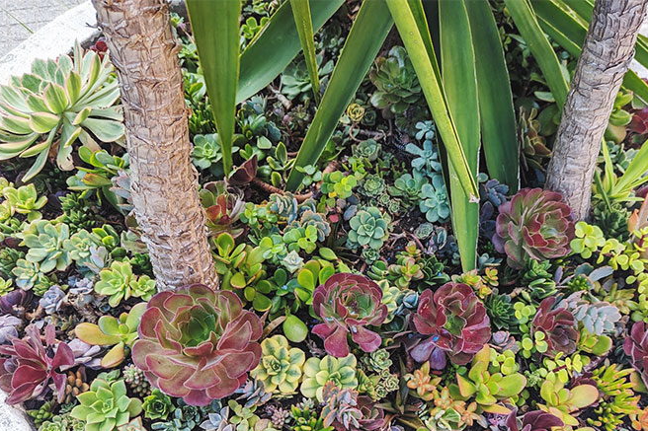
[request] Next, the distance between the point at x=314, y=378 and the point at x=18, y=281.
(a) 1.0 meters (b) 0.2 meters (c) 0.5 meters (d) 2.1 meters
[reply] (c)
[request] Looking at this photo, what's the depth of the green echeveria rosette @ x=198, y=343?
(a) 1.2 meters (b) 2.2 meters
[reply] (a)
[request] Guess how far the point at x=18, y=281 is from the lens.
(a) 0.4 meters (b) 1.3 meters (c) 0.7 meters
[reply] (b)
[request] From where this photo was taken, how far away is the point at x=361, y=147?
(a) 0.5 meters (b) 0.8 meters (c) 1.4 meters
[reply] (c)
